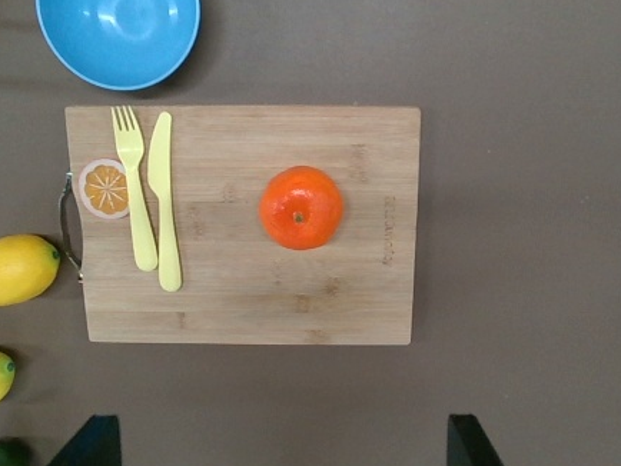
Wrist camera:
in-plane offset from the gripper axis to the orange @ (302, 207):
0.006 m left, 0.043 m up
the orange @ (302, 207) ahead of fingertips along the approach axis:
0.313 m
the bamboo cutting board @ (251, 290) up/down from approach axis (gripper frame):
0.044 m down
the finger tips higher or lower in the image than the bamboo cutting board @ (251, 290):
lower
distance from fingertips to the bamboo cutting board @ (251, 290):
0.391 m
